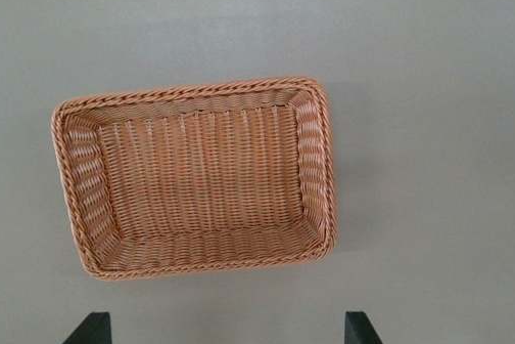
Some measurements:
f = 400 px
What does the brown basket measure lengthwise, in inches?
13.5
Tell me how wide the brown basket is. Report lengths in inches.
9.5
What distance separates the brown basket from the camera, in inches?
22.2
